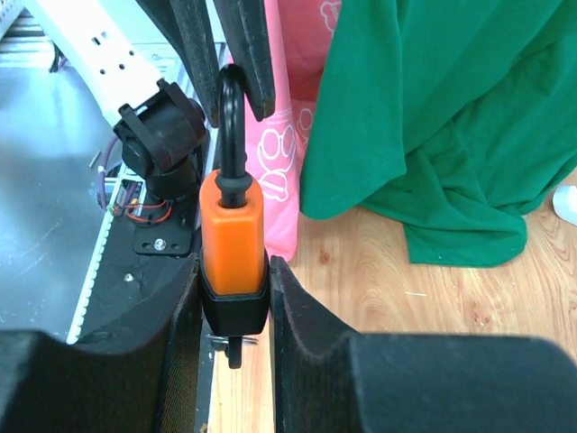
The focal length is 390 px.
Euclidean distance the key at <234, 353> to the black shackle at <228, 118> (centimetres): 8.2
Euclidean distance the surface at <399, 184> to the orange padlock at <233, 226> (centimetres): 40.9
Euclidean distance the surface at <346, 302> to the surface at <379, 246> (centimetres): 8.0
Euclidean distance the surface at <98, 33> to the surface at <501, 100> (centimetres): 43.3
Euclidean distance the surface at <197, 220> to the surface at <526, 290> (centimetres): 37.4
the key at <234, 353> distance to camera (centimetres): 13.6
